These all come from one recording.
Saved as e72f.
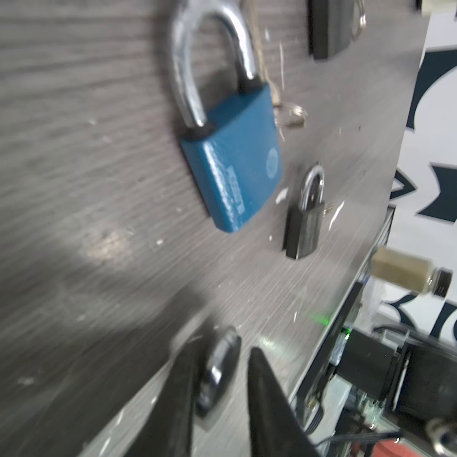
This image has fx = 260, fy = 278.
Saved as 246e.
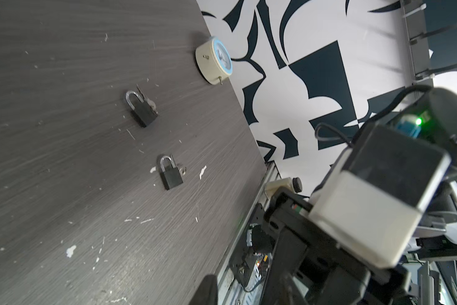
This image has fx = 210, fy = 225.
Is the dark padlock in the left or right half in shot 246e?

Left

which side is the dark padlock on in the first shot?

Right

